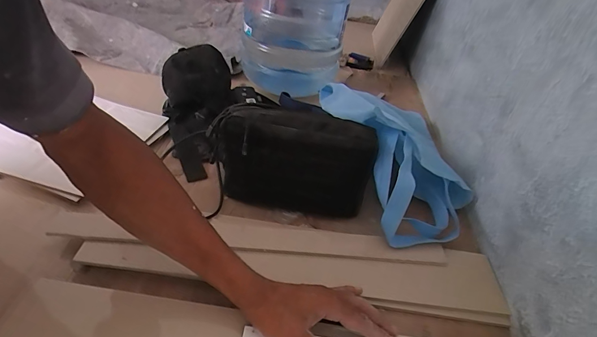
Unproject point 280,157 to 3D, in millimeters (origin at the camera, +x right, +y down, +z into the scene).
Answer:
(-28, -17, 511)

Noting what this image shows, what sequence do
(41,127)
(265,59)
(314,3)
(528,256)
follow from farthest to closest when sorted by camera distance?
(265,59) → (314,3) → (528,256) → (41,127)

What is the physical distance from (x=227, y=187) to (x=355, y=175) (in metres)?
0.218

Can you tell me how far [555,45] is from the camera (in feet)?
1.553

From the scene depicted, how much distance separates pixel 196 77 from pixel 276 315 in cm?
45.3

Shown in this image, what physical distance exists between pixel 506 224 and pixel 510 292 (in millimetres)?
96

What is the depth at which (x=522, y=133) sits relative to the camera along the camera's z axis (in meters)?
0.512

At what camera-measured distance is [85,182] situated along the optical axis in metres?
0.356

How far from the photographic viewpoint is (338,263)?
1.648 feet

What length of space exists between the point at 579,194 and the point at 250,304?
402 millimetres

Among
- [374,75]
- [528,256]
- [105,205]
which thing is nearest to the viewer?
[105,205]

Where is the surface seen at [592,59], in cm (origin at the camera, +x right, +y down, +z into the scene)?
(35.6, -13.2, 40.4)

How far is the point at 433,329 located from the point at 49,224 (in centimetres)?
58.7

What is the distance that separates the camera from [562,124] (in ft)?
1.423

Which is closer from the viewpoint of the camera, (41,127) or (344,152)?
(41,127)

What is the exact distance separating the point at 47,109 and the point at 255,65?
0.587 metres

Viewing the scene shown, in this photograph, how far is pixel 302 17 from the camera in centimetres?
74.6

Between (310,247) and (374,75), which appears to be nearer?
(310,247)

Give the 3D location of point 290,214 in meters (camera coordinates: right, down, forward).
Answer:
(-0.013, 0.076, 0.564)

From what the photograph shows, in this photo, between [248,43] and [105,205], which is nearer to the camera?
[105,205]

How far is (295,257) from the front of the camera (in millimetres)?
499

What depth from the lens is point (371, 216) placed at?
1.908 ft

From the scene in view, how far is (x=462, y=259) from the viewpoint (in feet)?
1.771
